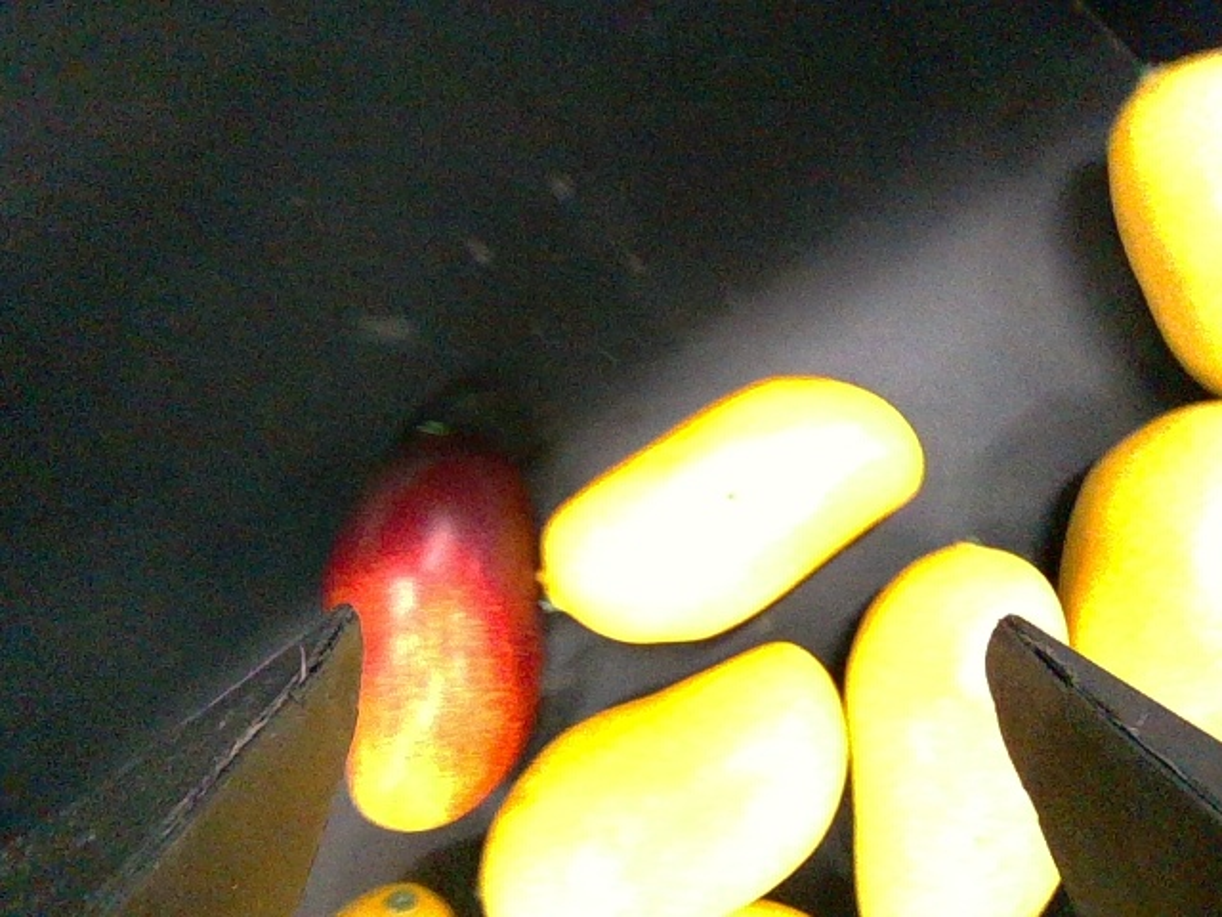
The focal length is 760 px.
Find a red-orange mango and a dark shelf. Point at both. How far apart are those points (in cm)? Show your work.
Red-orange mango: pixel (440, 650), depth ≈ 21.1 cm
Dark shelf: pixel (285, 232), depth ≈ 28.2 cm
Gap in the image plane ≈ 15.7 cm
Depth gap = 28.2 - 21.1 = 7.1 cm
Distance = √(gap in the image plane² + depth gap²) = √(15.7² + 7.1²) = 17.2 cm
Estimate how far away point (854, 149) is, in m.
0.28
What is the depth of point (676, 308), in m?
0.28
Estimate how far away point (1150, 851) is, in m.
0.07
